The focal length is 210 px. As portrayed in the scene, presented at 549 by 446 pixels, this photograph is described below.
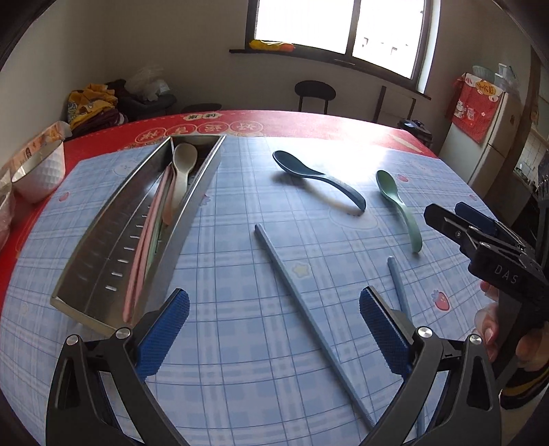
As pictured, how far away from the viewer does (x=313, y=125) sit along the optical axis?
0.47m

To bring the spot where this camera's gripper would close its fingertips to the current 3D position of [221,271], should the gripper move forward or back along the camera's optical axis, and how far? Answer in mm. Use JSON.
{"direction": "forward", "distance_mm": 48}

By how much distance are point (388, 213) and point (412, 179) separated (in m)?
0.17

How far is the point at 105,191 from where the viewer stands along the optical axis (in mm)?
240

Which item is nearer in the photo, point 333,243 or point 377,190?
point 333,243

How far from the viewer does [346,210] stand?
0.828 ft

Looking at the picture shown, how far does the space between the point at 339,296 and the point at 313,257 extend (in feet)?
0.15

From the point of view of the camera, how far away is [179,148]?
27.6cm

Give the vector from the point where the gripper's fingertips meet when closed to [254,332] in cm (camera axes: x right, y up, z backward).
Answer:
(-1.3, -4.3, -1.4)

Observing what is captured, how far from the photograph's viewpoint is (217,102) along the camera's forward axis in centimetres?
105.9

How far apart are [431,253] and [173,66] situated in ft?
4.46

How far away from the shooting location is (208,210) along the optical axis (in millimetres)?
230

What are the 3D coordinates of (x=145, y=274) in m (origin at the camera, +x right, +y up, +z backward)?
(-0.114, -0.042, -0.161)

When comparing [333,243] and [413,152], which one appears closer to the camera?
[333,243]

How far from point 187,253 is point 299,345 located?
0.13 metres

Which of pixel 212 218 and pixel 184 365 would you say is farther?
pixel 212 218

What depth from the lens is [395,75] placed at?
3.688ft

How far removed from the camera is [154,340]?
67 mm

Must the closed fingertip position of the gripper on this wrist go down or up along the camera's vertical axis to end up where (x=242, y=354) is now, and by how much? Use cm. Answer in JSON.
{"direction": "down", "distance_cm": 5.6}

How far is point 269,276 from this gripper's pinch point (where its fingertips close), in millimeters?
51

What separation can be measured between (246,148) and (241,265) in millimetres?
233

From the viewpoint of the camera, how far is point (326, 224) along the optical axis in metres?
0.23

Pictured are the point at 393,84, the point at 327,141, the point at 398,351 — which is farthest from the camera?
the point at 393,84

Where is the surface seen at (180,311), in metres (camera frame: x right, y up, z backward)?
(-0.046, -0.042, -0.094)

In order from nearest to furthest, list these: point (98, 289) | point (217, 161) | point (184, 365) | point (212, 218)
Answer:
point (184, 365) → point (98, 289) → point (212, 218) → point (217, 161)

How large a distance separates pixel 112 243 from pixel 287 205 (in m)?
0.20

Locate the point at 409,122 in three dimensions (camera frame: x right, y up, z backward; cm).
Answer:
(93.3, 72.3, -108.5)
